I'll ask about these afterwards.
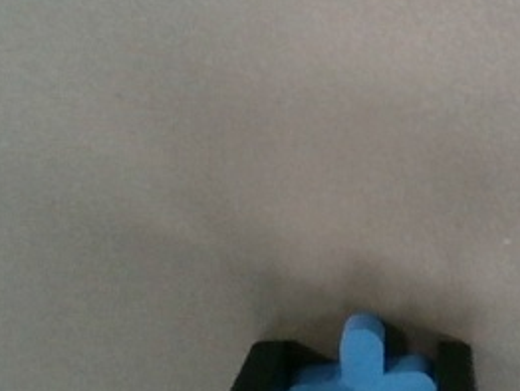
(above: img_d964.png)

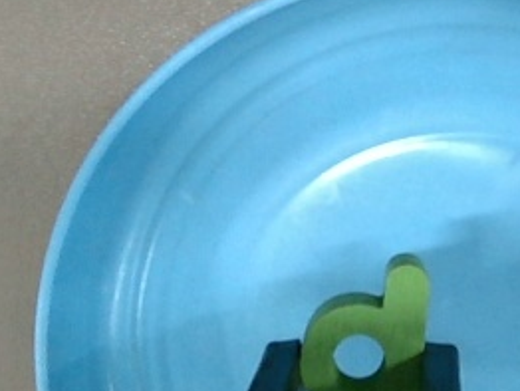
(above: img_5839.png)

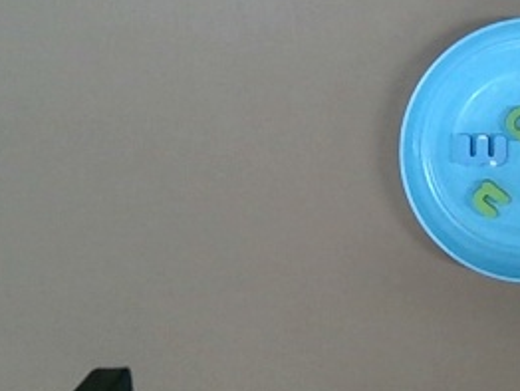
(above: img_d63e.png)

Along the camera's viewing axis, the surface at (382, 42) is 57.8 cm out.
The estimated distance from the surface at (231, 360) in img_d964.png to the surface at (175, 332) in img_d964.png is 1.3 cm.
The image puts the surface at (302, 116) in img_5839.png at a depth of 18.1 cm.
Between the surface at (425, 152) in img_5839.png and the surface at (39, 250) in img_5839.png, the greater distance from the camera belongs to the surface at (39, 250) in img_5839.png.
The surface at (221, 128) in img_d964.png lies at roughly 15.0 cm from the camera.
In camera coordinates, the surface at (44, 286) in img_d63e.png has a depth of 67.0 cm.
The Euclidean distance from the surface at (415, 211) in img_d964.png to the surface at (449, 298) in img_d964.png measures 1.9 cm.
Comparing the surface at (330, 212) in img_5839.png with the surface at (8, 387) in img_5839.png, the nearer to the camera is the surface at (330, 212) in img_5839.png.
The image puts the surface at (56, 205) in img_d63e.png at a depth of 65.4 cm.
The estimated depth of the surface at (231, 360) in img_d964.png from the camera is 16.3 cm.
